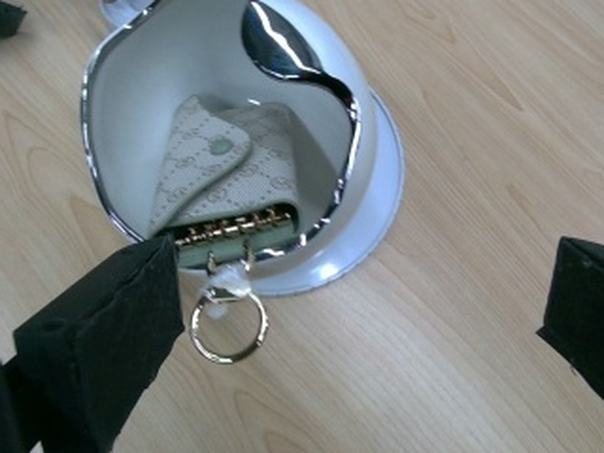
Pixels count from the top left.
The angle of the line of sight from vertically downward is 15°.
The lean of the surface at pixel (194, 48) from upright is 17°.
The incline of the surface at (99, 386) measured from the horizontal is 81°.
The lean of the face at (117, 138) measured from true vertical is 35°.
